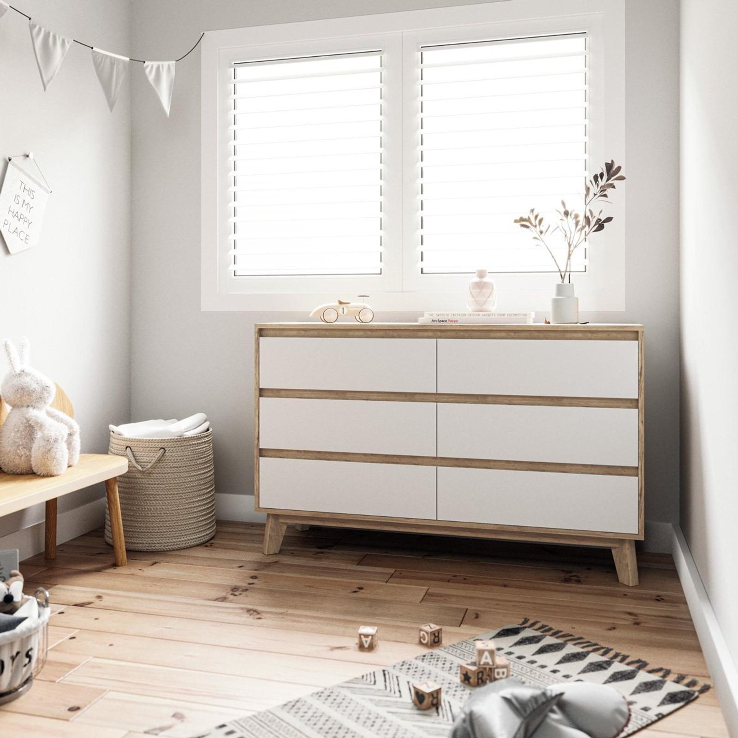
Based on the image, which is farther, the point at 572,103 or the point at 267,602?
the point at 572,103

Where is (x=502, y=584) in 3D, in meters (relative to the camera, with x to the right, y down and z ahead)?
(0.43, 0.69, 2.34)

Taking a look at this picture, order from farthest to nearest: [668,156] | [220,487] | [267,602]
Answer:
[220,487], [668,156], [267,602]

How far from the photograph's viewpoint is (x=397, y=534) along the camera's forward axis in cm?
292

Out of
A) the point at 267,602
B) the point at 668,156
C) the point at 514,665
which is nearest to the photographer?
the point at 514,665

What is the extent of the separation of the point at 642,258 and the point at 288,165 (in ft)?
4.72

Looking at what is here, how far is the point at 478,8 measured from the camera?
2.75m

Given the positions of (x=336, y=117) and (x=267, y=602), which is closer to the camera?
(x=267, y=602)

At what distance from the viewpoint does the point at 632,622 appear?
6.67 feet

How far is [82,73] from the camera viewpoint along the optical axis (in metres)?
2.87

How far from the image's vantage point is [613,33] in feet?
8.63

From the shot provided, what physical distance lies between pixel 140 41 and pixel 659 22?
6.93 ft

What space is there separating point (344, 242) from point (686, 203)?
4.17ft

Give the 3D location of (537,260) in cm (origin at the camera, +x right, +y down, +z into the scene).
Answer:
(64, -41, 276)

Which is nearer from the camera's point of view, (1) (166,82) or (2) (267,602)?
(2) (267,602)

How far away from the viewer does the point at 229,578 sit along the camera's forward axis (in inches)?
94.9

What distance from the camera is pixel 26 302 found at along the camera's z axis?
8.47 ft

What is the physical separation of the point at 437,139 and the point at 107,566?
6.53 ft

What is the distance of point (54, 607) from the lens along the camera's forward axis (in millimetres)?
2158

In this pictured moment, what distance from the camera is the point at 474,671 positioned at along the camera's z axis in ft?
5.46

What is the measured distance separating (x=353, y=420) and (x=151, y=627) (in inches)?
36.8

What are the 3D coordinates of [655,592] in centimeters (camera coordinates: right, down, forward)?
(89, 69, 227)

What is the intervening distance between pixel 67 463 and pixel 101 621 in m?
0.57
